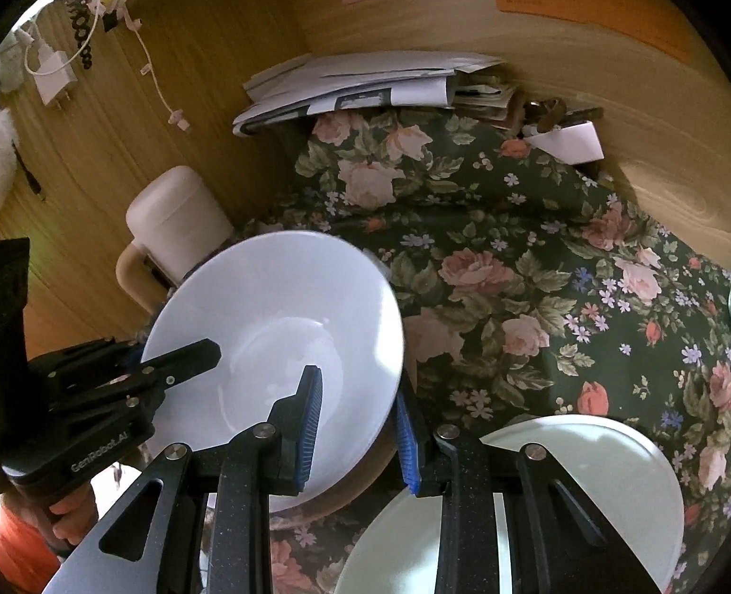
Which is closer to the camera if you compare the spot at pixel (527, 264) and the spot at pixel (451, 483)?
Options: the spot at pixel (451, 483) | the spot at pixel (527, 264)
Answer: the spot at pixel (451, 483)
Is it more than 400 mm from the camera to the spot at pixel (447, 179)?
Options: Yes | No
Answer: No
Can you measure the spot at pixel (451, 483) to the spot at pixel (447, 179)?
Options: 445 mm | 213 mm
Answer: 213 mm
distance from camera to the spot at pixel (298, 214)?
Options: 307 mm | 206 mm
Answer: 307 mm
Quick sanity check: the spot at pixel (570, 317) more than 90 mm out from the camera?
Options: No | Yes
Answer: Yes
Now find how far the spot at pixel (298, 214) is from the spot at pixel (527, 264).
Options: 426 mm | 236 mm
Answer: 236 mm
